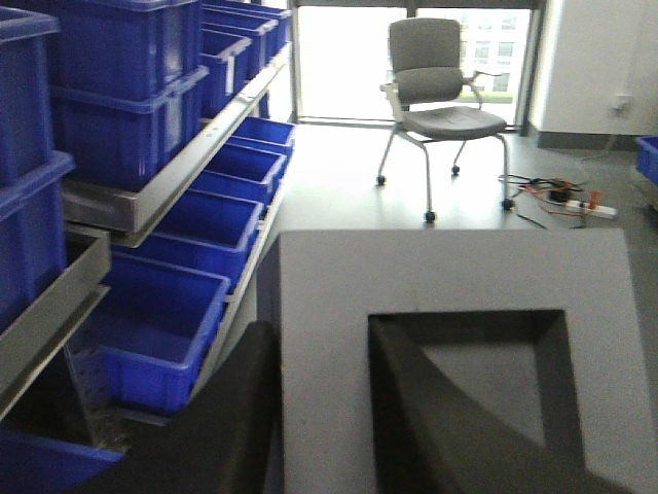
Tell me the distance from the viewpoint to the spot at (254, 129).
Maybe 2.59 m.
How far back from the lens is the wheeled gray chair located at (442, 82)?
2.68 m or so.
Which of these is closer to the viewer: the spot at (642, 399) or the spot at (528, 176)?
The spot at (642, 399) sits closer.
